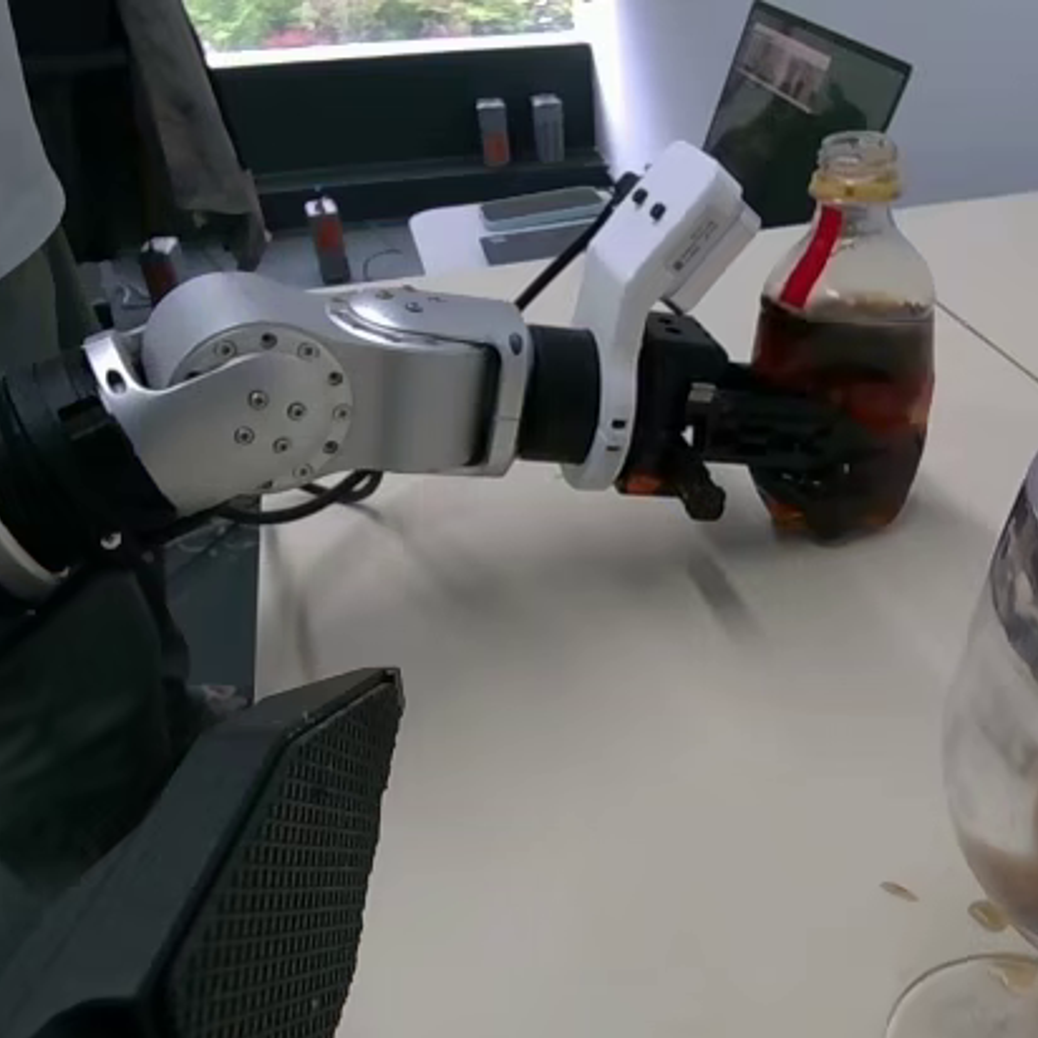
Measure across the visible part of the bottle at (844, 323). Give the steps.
True span ≈ 14.9 cm
Endpoints: (844, 134), (844, 537)
Apparent span = 537 - 134 = 403 px
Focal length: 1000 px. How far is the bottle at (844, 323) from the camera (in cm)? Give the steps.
Depth = focal length * true span / apparent span = 1000 * 14.9 / 403 = 37.0 cm
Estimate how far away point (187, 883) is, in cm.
6.2
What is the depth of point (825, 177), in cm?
34.8
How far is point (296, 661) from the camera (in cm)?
35.6
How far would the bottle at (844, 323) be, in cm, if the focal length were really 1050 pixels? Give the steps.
Depth = focal length * true span / apparent span = 1050 * 14.9 / 403 = 38.8 cm
